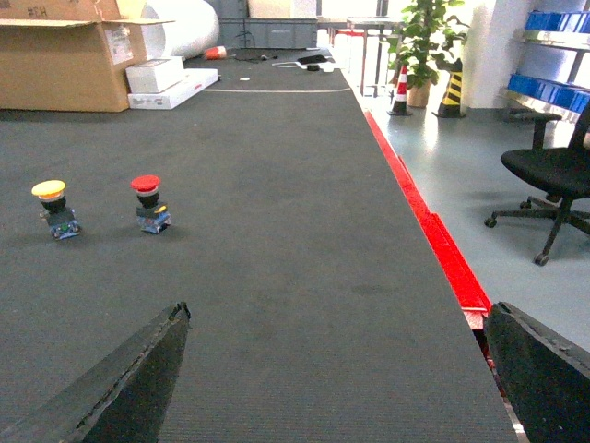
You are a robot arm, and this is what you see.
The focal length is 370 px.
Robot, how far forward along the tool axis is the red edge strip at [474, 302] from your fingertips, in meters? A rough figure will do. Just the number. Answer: 0.25
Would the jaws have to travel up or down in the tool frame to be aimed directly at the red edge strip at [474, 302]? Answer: down
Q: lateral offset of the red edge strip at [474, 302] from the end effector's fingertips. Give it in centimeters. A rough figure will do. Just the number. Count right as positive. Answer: +19
